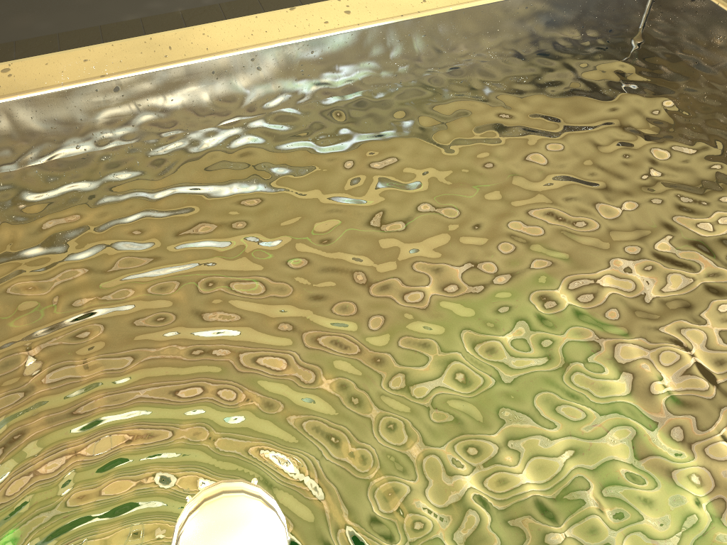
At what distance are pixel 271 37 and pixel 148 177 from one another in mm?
274

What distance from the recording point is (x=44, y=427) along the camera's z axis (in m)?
0.65

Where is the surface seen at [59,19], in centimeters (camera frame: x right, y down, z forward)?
(-119, -95, 247)

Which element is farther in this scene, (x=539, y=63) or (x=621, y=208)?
(x=539, y=63)

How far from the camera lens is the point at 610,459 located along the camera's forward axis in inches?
24.6

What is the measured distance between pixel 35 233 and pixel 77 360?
230 mm

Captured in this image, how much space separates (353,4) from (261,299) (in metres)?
0.52

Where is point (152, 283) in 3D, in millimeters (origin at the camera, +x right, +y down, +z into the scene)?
(-258, 25, 773)

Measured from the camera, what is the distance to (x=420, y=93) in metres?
1.03

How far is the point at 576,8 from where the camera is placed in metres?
1.07

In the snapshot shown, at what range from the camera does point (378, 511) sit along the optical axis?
1.96 feet

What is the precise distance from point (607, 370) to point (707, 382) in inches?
4.2

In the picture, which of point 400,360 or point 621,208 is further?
point 621,208

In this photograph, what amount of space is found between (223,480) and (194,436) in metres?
0.37

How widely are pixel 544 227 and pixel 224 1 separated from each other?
7.04 ft

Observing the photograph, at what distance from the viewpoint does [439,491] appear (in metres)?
0.61

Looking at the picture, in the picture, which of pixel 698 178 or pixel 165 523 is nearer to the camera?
pixel 165 523

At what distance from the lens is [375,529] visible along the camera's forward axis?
58 cm

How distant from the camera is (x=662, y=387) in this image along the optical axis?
0.68 metres

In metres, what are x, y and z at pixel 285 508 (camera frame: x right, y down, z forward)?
(-0.07, 0.23, 0.60)

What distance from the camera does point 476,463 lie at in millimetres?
625

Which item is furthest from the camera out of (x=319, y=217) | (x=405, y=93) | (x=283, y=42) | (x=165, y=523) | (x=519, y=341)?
(x=405, y=93)

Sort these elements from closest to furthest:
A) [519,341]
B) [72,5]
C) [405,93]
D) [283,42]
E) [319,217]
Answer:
[519,341] → [319,217] → [283,42] → [405,93] → [72,5]
